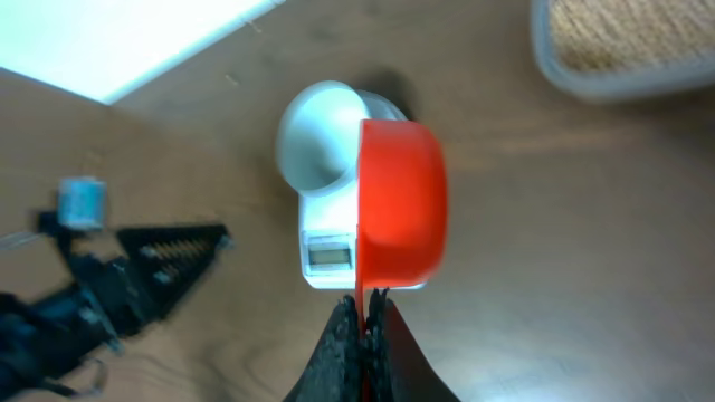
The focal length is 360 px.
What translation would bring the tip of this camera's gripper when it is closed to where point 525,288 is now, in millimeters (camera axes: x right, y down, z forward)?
(156, 46, 232)

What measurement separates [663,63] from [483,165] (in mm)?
156

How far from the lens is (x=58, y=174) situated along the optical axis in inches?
33.16

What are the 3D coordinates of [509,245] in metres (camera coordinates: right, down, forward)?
(0.147, 0.043, 0.340)

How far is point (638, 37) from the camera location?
0.264 meters

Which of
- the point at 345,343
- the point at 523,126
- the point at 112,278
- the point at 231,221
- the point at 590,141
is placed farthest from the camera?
the point at 231,221

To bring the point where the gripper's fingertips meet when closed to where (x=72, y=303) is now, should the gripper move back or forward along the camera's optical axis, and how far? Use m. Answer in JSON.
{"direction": "forward", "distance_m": 0.160}

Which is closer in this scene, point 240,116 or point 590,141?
point 590,141

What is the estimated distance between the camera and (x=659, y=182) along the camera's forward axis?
28.6 cm

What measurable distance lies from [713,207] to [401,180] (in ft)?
1.012

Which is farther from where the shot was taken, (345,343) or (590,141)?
(590,141)

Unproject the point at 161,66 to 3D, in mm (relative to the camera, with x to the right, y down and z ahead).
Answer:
(-419, -289, 783)

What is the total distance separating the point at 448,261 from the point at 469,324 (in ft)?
0.205

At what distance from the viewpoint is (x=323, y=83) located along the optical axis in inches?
20.18

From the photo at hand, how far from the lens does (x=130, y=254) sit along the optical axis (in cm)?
24.7

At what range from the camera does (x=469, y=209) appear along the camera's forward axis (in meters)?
0.367

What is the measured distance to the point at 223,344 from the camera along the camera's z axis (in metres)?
0.532

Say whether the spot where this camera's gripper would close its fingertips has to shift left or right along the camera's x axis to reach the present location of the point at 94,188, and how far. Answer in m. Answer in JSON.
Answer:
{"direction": "left", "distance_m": 0.214}

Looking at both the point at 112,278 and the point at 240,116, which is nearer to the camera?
the point at 112,278

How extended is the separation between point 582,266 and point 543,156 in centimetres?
10.3

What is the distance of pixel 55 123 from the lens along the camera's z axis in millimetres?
848

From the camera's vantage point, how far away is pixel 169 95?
0.758 m

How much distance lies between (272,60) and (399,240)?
567 mm

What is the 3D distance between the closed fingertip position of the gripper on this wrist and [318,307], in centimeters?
37.0

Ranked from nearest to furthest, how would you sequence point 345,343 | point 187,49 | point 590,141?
1. point 345,343
2. point 590,141
3. point 187,49

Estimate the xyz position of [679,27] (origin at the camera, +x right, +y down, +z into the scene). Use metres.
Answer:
(0.229, -0.121, 0.253)

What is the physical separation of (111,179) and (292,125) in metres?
0.659
